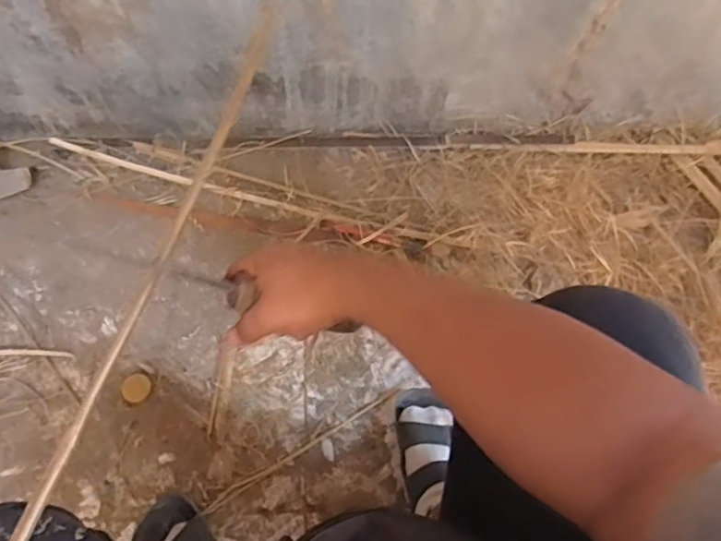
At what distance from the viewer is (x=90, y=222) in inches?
35.80

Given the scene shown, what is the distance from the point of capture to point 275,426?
0.793 m

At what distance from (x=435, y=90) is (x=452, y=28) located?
115 mm

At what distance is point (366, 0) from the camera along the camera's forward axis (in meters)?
0.768

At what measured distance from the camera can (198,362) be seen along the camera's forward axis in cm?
82.5

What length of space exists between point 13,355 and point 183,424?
0.843 ft

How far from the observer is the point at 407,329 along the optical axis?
1.272 ft

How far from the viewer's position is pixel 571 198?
0.908 meters

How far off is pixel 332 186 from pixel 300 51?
0.721 ft

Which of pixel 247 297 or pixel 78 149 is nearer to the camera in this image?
pixel 247 297

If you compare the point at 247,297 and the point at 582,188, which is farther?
the point at 582,188

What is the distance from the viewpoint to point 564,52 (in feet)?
2.843

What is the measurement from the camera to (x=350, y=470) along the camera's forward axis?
77.5 centimetres

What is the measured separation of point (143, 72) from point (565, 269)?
0.686 metres

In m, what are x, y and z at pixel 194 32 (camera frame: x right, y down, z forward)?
(-0.227, -0.324, 0.802)

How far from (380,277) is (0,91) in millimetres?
772

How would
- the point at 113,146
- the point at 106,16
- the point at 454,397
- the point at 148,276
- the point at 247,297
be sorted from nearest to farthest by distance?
1. the point at 454,397
2. the point at 247,297
3. the point at 106,16
4. the point at 148,276
5. the point at 113,146

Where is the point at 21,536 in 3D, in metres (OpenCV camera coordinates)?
(-0.203, 0.160, 0.352)

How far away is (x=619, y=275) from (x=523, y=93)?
0.321m

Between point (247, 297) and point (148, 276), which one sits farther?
point (148, 276)

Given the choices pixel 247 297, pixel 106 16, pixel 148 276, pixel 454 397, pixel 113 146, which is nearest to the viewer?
pixel 454 397

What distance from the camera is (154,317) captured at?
855mm

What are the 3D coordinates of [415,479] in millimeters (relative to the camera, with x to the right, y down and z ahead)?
(68, 257, 723)
